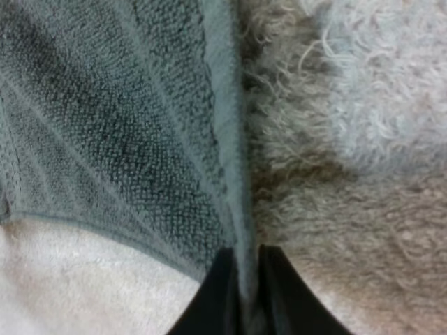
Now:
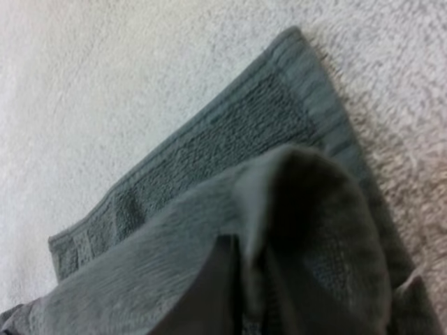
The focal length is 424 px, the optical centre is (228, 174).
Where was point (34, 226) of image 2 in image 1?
out of view
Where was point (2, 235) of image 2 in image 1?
out of view
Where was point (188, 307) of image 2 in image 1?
on the gripper
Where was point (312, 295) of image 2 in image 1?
on the gripper
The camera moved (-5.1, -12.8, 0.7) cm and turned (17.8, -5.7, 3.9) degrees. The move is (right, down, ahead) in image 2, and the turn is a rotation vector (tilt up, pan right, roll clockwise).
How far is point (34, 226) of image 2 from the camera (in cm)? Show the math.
In image 1: out of view, so can't triangulate
Depth by eye ~ 33.8 cm
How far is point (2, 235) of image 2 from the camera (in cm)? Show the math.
In image 1: out of view, so can't triangulate
Depth by eye ~ 39.8 cm
